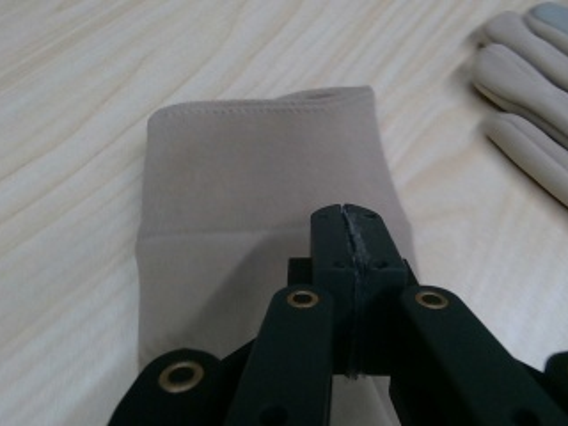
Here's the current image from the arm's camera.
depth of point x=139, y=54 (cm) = 16
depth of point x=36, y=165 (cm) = 14
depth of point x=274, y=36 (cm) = 17
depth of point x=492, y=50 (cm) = 15
